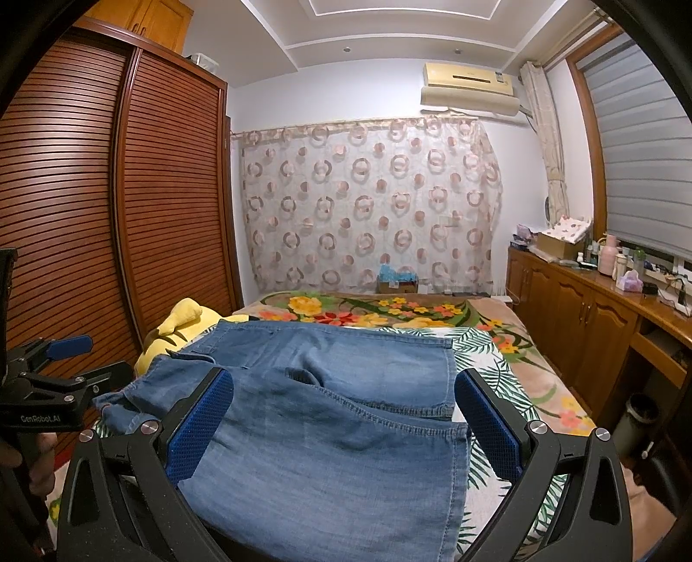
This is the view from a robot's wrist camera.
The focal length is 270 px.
Q: What's the distance to point <101, 329> from the camera position in cm?
A: Approximately 66 cm
Q: Distance between point <529, 103> and point <189, 161> please
[cm]
A: Approximately 255 cm
Q: Point <349, 213> to point <101, 329>, how far in cm?
A: Approximately 193 cm
Q: Am I right that point <189, 161> is closer to the camera than point <465, 272>, or not? Answer yes or no.
A: Yes
Q: distance camera point <349, 213>
[cm]
A: Approximately 219 cm
Q: What's the distance to point <529, 103> from the camera position in cm?
A: Approximately 149 cm
Q: Depth reading at point <366, 165> in cm?
A: Approximately 206 cm
Q: Depth estimate for point <360, 170>, please. [cm]
A: Approximately 208 cm
